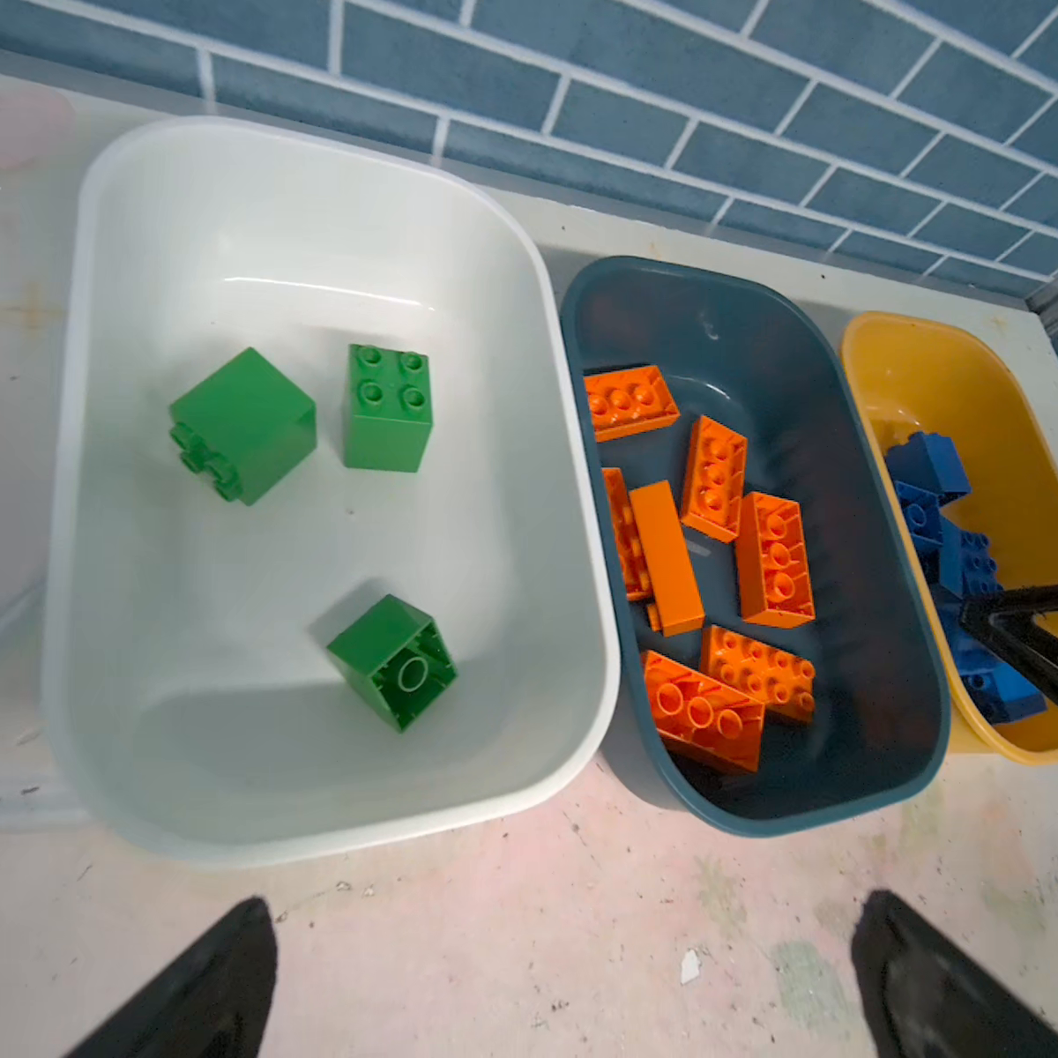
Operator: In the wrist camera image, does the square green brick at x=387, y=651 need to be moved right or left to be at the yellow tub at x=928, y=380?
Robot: right
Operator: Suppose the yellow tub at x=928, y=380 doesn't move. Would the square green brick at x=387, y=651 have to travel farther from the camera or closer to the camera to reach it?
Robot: farther
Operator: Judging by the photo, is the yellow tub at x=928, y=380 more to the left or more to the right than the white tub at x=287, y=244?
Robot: right
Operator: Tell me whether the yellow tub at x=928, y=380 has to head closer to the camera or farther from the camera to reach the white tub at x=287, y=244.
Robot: closer
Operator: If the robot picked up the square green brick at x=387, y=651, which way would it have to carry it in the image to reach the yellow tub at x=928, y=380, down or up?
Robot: up
